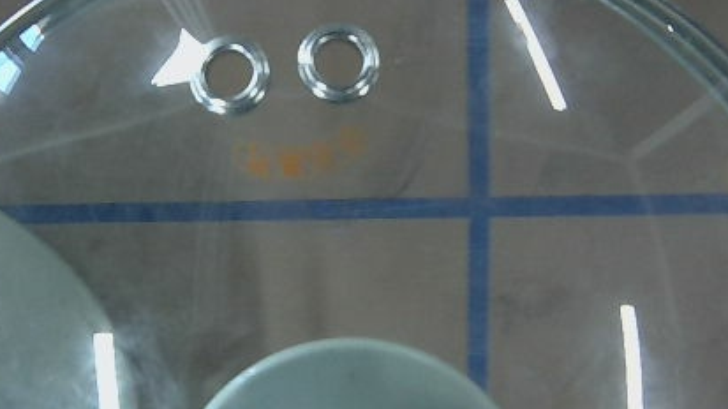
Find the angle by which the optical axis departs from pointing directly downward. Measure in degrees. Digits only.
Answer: 12
